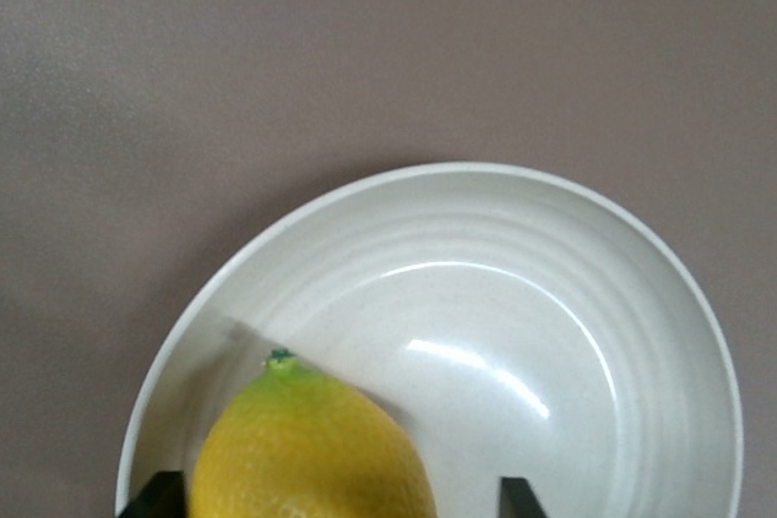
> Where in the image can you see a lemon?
(314, 497)
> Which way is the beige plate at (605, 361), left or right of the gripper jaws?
Right
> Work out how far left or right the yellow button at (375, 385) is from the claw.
Not in view
